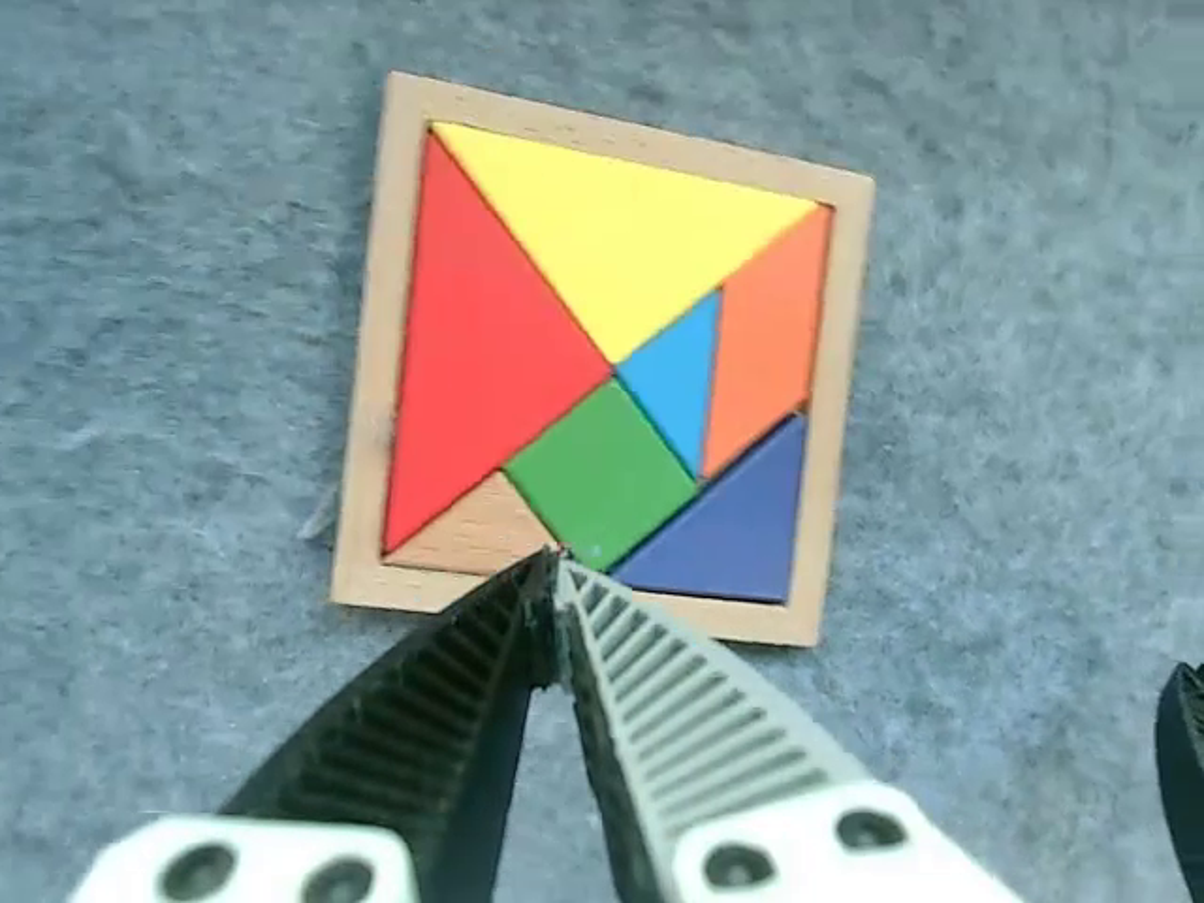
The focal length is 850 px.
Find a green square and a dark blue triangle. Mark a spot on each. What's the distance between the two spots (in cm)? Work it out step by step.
Green square: pixel (599, 478), depth ≈ 20.3 cm
Dark blue triangle: pixel (728, 544), depth ≈ 21.3 cm
Offset across the image ≈ 3.7 cm
Depth offset = 21.3 − 20.3 = 1.0 cm
Distance = √(offset across the image² + depth offset²) = √(3.7² + 1.0²) = 3.8 cm
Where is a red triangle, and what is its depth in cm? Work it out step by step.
Position in the image: (499, 358)
Edge pixels: (405, 343), (609, 366)
Apparent span = √((609 − 405)² + (366 − 343)²) = 205 px
Actual span ≈ 4.8 cm
Distance = focal length × actual span ÷ apparent span = 850 × 4.8 ÷ 205 = 19.9 cm
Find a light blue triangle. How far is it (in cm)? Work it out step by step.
Position in the image: (666, 371)
Edge pixels: (617, 373), (710, 383)
Apparent span = √((710 − 617)² + (383 − 373)²) = 94 px
Actual span ≈ 2.4 cm
Distance = focal length × actual span ÷ apparent span = 850 × 2.4 ÷ 94 = 21.7 cm
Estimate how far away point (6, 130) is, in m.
0.183
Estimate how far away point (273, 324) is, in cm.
19.6
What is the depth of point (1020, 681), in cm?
24.0
